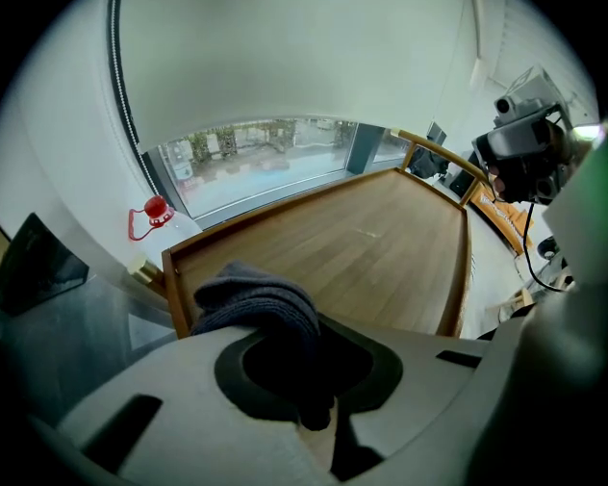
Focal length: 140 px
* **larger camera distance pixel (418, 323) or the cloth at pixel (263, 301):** pixel (418, 323)
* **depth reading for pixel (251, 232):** 8 inches
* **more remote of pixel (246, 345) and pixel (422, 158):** pixel (422, 158)
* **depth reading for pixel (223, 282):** 3 inches
